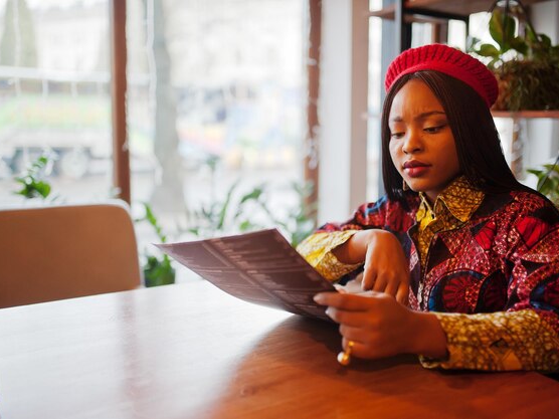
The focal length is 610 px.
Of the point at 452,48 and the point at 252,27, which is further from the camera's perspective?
the point at 252,27

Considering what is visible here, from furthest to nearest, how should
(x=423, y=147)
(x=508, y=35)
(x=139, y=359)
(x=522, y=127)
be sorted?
(x=522, y=127)
(x=508, y=35)
(x=423, y=147)
(x=139, y=359)

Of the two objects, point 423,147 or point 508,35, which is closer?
point 423,147

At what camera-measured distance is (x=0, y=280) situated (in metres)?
1.64

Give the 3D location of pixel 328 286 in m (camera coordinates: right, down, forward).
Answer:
(0.06, 0.10, 0.81)

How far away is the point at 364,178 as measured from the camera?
3.43m

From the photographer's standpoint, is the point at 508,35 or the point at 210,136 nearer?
the point at 508,35

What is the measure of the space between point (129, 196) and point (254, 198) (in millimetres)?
656

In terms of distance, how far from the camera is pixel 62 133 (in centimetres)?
291

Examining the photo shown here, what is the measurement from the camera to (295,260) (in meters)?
0.78

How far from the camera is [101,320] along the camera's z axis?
1079mm

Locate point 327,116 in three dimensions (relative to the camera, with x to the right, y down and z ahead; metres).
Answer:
(0.27, -0.54, 3.50)

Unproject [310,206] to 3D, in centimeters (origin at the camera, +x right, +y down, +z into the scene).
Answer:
(18, -2, 361)

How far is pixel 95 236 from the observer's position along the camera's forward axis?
1.78 m

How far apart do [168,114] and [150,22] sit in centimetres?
46

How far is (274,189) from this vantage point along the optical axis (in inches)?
141

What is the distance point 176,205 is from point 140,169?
295 mm

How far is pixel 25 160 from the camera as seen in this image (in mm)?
2838

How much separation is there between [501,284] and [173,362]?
1.86 feet

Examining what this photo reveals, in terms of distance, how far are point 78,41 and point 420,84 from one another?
87.4 inches

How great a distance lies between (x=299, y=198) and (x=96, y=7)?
4.88 ft

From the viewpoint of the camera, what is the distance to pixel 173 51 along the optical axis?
317cm

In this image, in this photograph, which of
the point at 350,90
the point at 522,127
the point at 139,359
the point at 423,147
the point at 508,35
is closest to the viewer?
the point at 139,359
